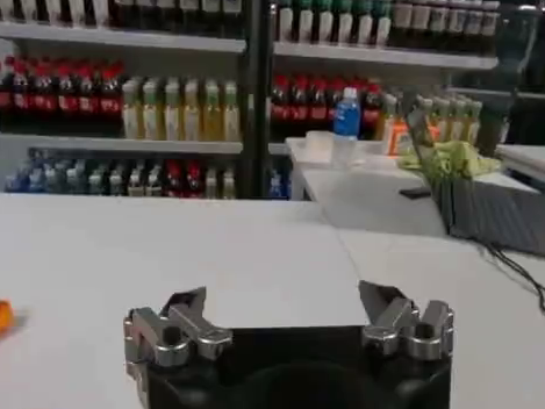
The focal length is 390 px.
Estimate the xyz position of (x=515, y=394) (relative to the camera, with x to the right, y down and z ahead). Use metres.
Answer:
(0.230, 0.179, 0.354)

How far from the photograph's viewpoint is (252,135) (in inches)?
53.18

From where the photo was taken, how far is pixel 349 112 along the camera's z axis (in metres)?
0.956

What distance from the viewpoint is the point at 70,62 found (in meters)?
1.478

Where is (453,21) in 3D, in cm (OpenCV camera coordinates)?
(67.2, -67.7, 142.1)

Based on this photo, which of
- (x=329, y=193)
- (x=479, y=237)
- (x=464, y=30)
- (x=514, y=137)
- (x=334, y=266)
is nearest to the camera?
(x=334, y=266)

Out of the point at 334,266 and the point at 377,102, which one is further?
the point at 377,102

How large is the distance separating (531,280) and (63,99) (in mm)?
1432

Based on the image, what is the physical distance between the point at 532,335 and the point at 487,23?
1.392 m

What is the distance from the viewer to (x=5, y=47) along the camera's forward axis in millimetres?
1484

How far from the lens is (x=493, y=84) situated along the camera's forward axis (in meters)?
1.529

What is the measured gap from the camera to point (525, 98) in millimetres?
2298

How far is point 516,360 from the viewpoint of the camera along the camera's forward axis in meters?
0.395

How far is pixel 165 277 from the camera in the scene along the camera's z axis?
0.501m

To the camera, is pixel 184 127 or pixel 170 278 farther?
pixel 184 127

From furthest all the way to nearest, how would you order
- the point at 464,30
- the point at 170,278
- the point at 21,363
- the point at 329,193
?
the point at 464,30, the point at 329,193, the point at 170,278, the point at 21,363

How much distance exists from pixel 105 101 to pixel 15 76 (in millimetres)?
300

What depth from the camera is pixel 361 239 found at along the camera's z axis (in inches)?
25.21

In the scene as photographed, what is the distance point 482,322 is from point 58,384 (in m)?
0.457

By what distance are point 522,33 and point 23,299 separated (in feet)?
5.509

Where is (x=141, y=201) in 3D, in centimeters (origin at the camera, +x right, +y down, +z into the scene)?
(-24.6, -0.5, 72.5)

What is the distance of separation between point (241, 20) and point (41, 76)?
2.346 ft

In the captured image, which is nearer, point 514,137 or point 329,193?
point 329,193
